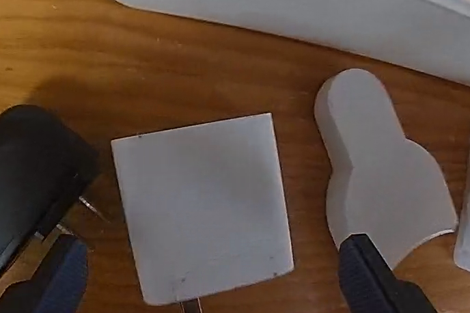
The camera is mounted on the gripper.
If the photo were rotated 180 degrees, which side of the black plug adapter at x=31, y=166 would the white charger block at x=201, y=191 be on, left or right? left
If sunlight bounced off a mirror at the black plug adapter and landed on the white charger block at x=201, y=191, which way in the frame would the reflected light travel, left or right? right
